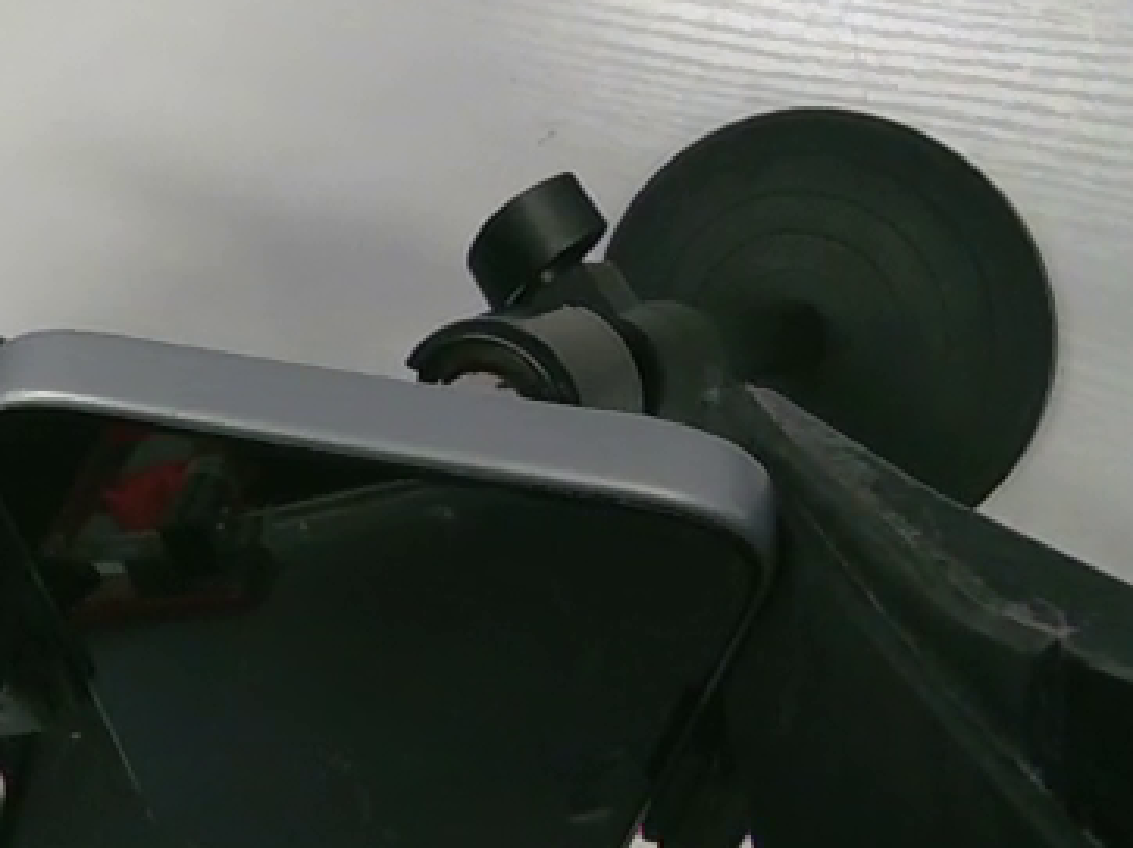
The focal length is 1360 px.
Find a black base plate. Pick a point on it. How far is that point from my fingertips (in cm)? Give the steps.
Where the fingertips would meet: at (367, 400), depth ≈ 14.9 cm
Black base plate: at (818, 226), depth ≈ 34.0 cm
Ahead = object depth - fingertip depth = 34.0 - 14.9 = 19.1 cm
Right of the fingertips ≈ 11.0 cm
Down from the fingertips ≈ -2.0 cm
Straight-line distance = sqrt(ahead^2 + right^2 + down^2) = sqrt(19.1^2 + 11.0^2 + (-2.0)^2) = 22.1 cm
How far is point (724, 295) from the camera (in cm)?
34.8
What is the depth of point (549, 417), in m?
0.109
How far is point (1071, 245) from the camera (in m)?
0.318
